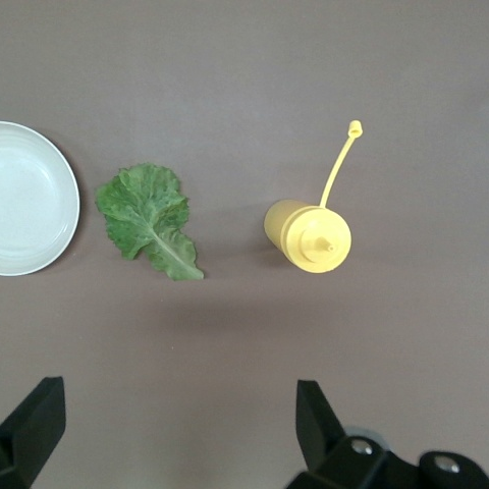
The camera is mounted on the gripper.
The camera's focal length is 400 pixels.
Interpolating halfway from the bottle @ (310,235) toward the lettuce, is the new point to the right or left of where you started?
Left

Pushing it toward the image centre, which direction does the lettuce go: right or left?
Right

